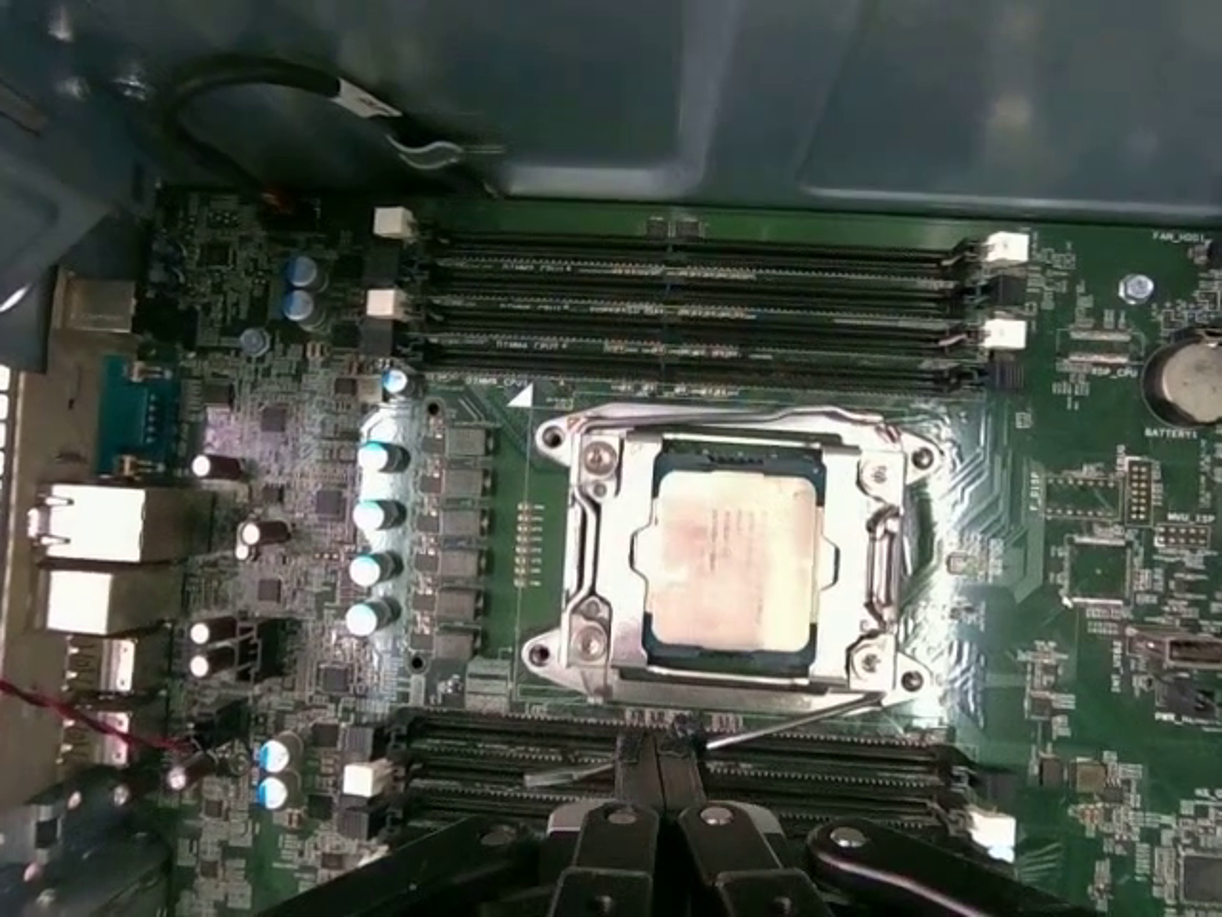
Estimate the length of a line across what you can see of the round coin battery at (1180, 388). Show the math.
Physical span ≈ 2.4 cm
Edge pixels: (1180, 331), (1180, 425)
Span in pixels = 425 - 331 = 94 px
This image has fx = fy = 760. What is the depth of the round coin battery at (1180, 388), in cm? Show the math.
Distance = focal length · physical span / span in pixels = 760 · 2.4 / 94 = 19.4 cm
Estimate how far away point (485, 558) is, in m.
0.20
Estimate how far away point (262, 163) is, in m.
0.19
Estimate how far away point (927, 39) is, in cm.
12.8
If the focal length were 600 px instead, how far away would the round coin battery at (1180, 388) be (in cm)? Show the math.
Distance = focal length · physical span / span in pixels = 600 · 2.4 / 94 = 15.3 cm
